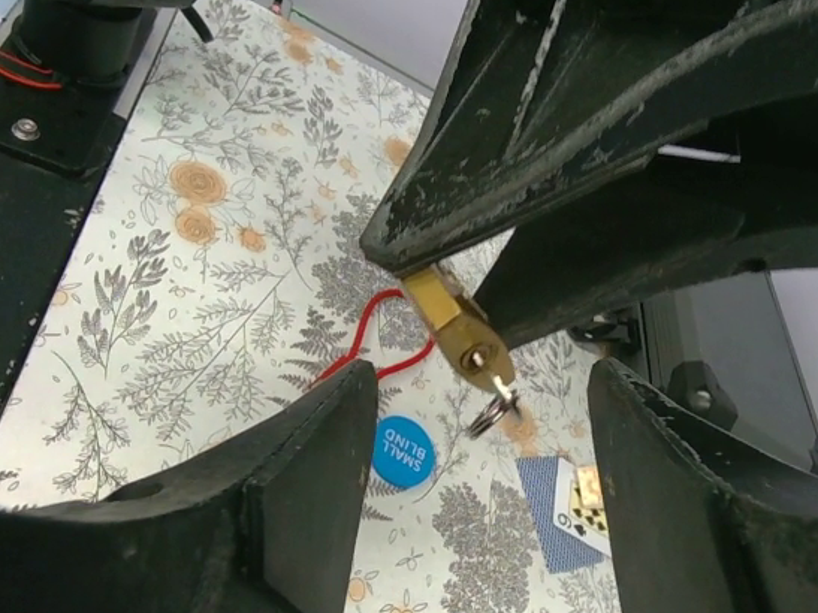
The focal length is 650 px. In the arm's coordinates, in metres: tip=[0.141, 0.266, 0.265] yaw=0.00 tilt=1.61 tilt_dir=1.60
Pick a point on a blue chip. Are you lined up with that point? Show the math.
Blue chip: at (401, 449)
Spot straight below the gripper: (481, 372)
Gap right in the image ≈ 0.114 m (measured in the arm's xy plane; from this camera angle, the point appears left of the landing spot)
Gap up in the image ≈ 0.131 m (measured in the arm's xy plane; from this camera angle, the point appears below the landing spot)
Image right, in the arm's axes = (cos(yaw), sin(yaw)) = (cos(0.00), sin(0.00)) = (1.000, 0.000)
Image up, in the arm's axes = (-sin(yaw), cos(yaw)) = (0.000, 1.000)
Move = gap right · image right + gap up · image up = 0.114 · (1.000, 0.000) + 0.131 · (0.000, 1.000) = (0.114, 0.131) m
New position = tip + move = (0.141, 0.266) + (0.114, 0.131) = (0.255, 0.397) m
Distance to move = √(0.114² + 0.131²) = 0.174 m
Lined up (within 0.02 m)? 0.174 ≥ 0.02, so no
